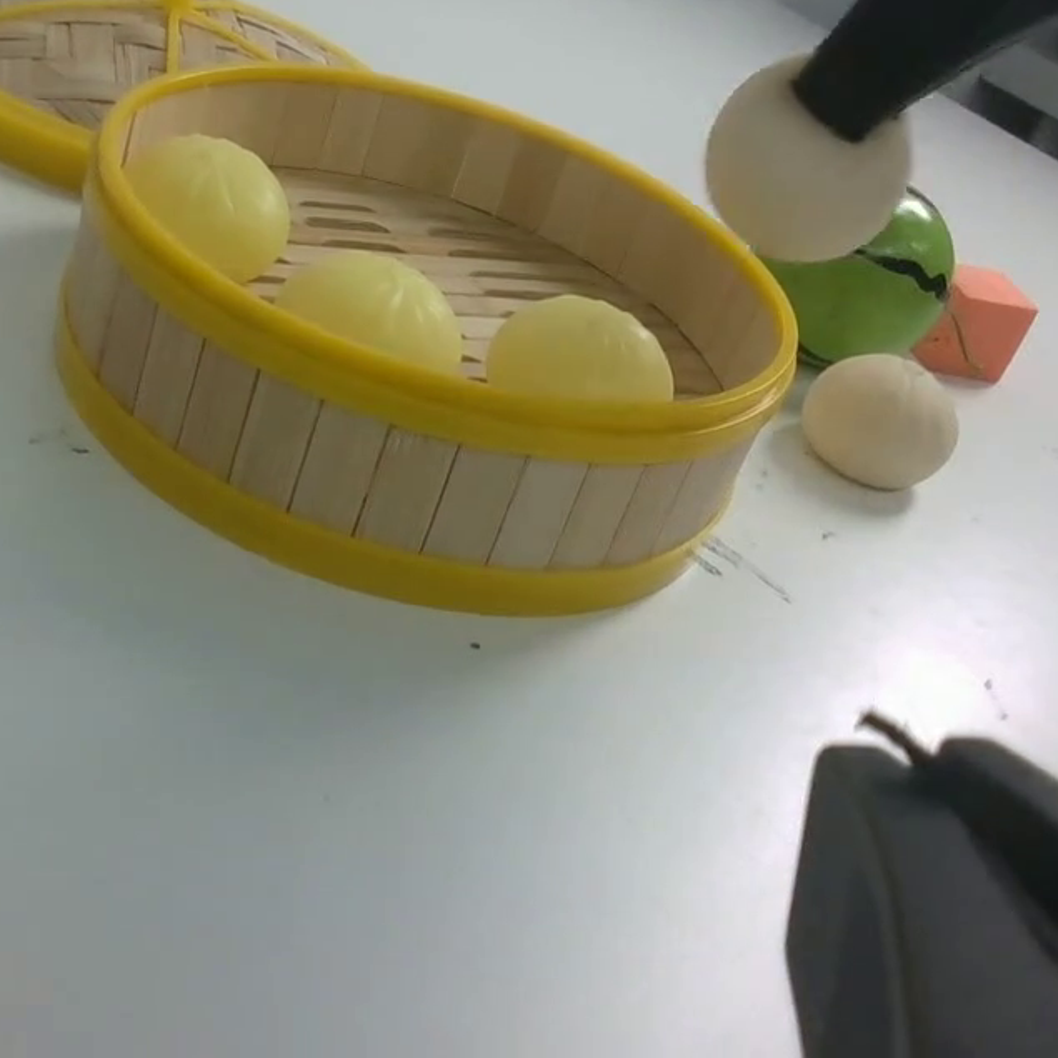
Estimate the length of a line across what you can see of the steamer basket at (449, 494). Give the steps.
Physical span ≈ 19.8 cm
Edge pixels: (77, 240), (748, 448)
Span in the image = √((748 − 77)² + (448 − 240)²) = 702 px
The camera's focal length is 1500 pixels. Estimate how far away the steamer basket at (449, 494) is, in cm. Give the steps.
Depth = focal length × physical span ÷ span in the image = 1500 × 19.8 ÷ 702 = 42.3 cm
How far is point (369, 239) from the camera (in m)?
0.520
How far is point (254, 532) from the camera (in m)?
0.402
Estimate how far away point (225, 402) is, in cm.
39.0
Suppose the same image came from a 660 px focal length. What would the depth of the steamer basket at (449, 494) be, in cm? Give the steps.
Depth = focal length × physical span ÷ span in the image = 660 × 19.8 ÷ 702 = 18.6 cm
